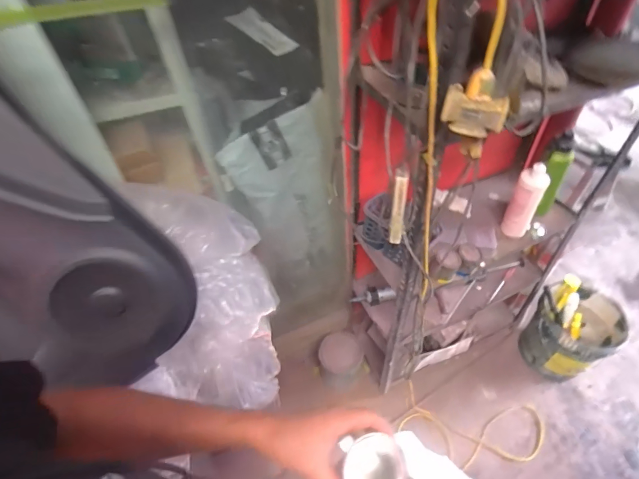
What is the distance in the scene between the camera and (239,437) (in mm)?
425

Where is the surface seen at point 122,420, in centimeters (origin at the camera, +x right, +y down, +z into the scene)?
(-21.2, 19.8, 42.3)

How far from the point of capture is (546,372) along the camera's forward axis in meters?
1.338

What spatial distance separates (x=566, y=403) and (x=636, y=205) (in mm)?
1289

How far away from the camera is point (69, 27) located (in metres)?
0.580

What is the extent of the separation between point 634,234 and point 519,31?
1970mm

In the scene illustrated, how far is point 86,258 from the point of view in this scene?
55.3cm

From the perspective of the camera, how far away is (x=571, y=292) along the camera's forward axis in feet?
4.157

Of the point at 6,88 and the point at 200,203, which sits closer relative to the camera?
the point at 6,88

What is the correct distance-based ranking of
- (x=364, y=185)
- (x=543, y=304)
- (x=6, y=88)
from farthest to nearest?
(x=543, y=304), (x=364, y=185), (x=6, y=88)

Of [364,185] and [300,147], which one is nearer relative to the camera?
[300,147]

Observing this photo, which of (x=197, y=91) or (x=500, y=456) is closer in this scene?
(x=197, y=91)

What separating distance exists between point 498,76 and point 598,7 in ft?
2.281

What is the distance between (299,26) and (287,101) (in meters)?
0.444

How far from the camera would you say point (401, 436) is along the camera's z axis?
1285 mm

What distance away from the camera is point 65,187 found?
0.538 metres

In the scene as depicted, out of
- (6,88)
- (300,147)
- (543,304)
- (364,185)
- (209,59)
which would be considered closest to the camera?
(6,88)

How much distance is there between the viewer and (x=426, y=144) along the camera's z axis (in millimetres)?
576

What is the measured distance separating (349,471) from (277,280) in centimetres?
88.7

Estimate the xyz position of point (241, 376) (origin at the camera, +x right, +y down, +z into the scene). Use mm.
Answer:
(-156, 282, 771)

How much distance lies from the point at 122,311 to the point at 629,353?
1.847m

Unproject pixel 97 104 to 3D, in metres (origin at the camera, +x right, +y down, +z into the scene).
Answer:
(-0.416, -0.257, 0.745)

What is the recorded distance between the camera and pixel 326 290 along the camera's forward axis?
1.339m
